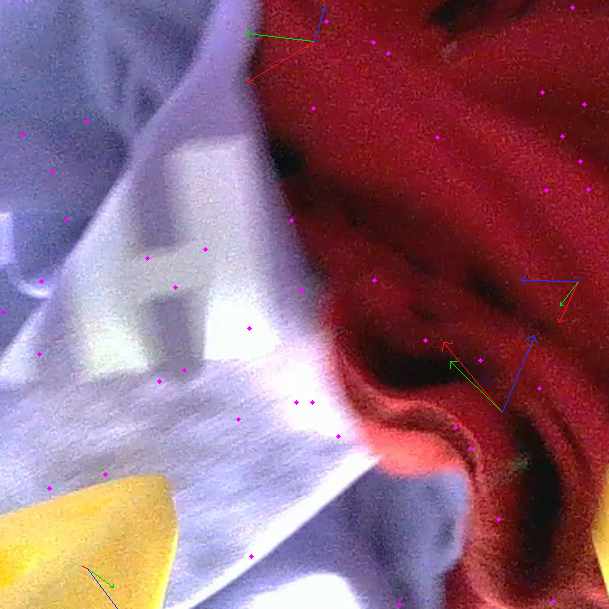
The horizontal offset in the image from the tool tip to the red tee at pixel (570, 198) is 4.0 centimetres right.
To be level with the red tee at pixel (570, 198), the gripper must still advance 5.1 centimetres.
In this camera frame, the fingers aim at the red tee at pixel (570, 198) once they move up.
